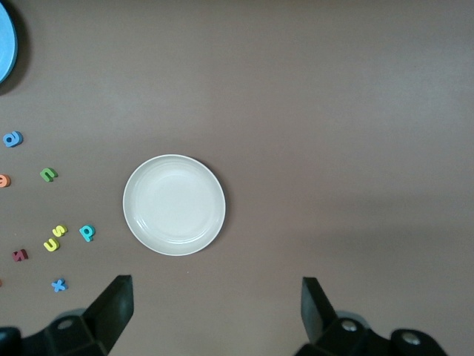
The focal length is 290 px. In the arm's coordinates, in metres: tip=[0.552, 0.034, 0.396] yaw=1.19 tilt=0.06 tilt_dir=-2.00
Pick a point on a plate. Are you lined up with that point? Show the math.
Plate: at (173, 196)
Going straight down, the gripper lands at: (243, 186)
Error right in the picture ≈ -0.136 m
Error up in the picture ≈ -0.018 m
Picture right, in the arm's axes = (cos(yaw), sin(yaw)) = (cos(1.19), sin(1.19)) = (0.372, 0.928)
Picture up, in the arm's axes = (-sin(yaw), cos(yaw)) = (-0.928, 0.372)
Move = error right × picture right + error up × picture up = -0.136 × (0.372, 0.928) + (-0.018) × (-0.928, 0.372) = (-0.034, -0.133) m
Target = tip + move = (0.552, 0.034) + (-0.034, -0.133) = (0.518, -0.099) m
Length of the move = √((-0.034)² + (-0.133)²) = 0.137 m
Lined up (within 0.02 m)? 0.137 ≥ 0.02, so no
